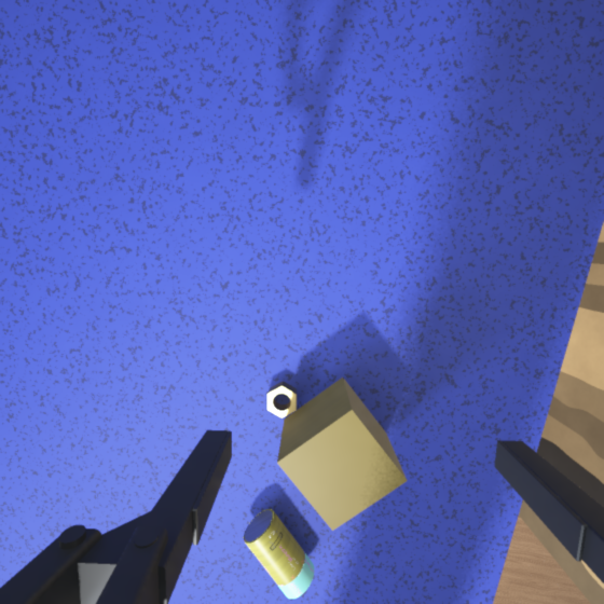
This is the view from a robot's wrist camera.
Question: Depth-wise, which is further back, the nut @ (278,407) or the cube @ (338,454)?
Answer: It's the nut.

Question: How far does the camera sit from the surface at (47,353)? [cm]
Answer: About 23.5cm from the camera.

Question: How far back from the lens is the battery @ (279,553)? [cm]
Answer: The camera is 22.3cm from the battery @ (279,553).

Question: what depth is the surface at (90,134) at
[cm]
Answer: Approximately 21.6cm.

Question: What distance separates the cube @ (338,454) from the nut @ (278,407)? [cm]
Answer: Around 5.9cm, point to point.

